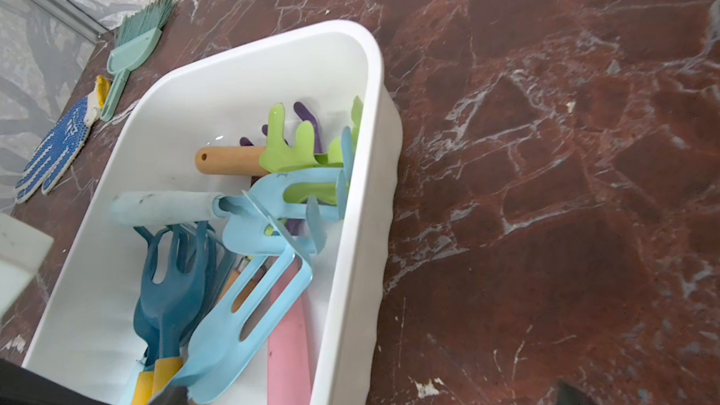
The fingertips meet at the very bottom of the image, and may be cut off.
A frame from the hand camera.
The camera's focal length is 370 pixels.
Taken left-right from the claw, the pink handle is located 4.9cm left.
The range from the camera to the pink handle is 21.6cm.
